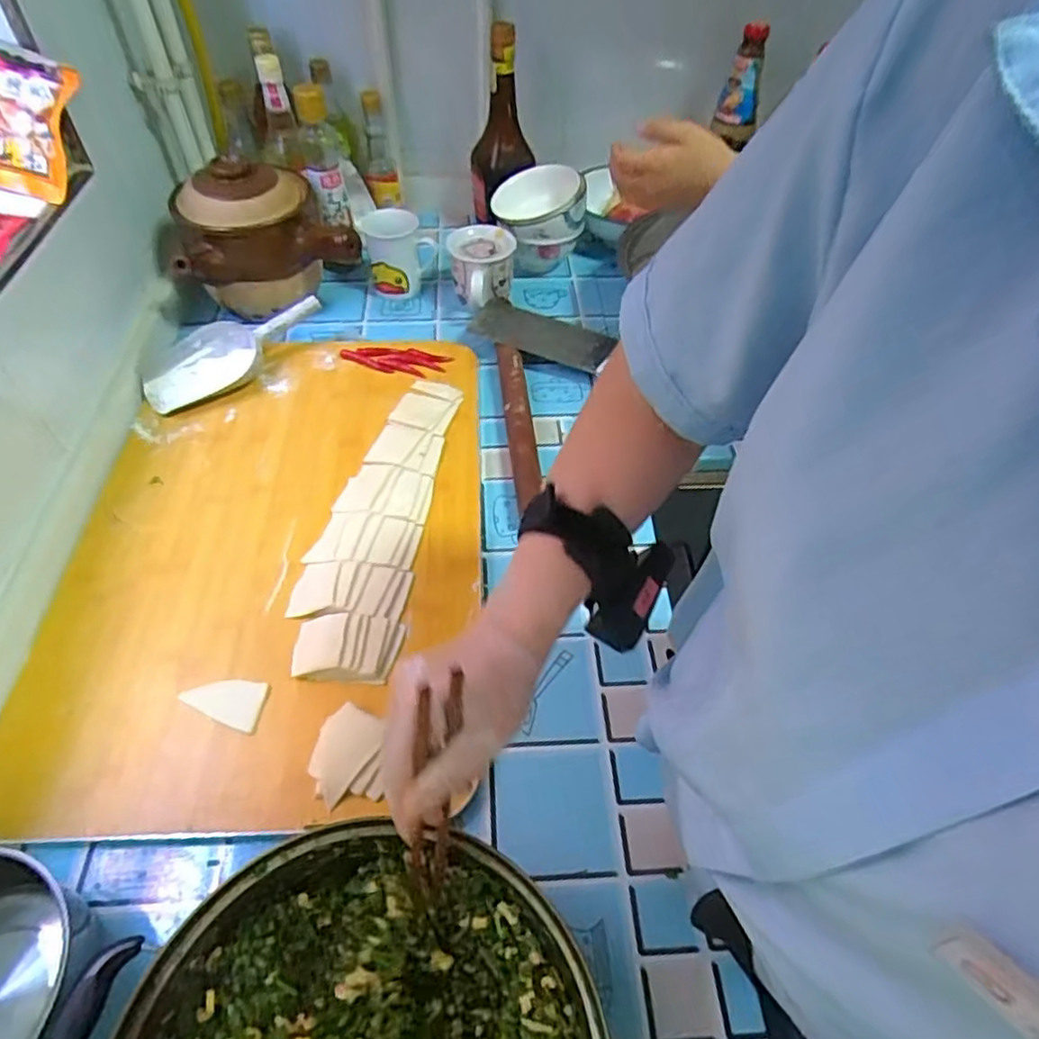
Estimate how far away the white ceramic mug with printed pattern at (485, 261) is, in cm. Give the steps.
Edges: (480, 224), (480, 307)
Real size ≈ 11.3 cm
Size in the image = 307 - 224 = 83 px
Focal length ≈ 660 px
Depth = focal length × real size / size in the image = 660 × 11.3 / 83 = 89.9 cm
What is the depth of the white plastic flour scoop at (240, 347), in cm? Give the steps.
Edges: (142, 382), (320, 306)
Real size ≈ 23.4 cm
Size in the image = √((320 - 142)² + (382 - 306)²) = 194 px
Depth = focal length × real size / size in the image = 660 × 23.4 / 194 = 79.6 cm
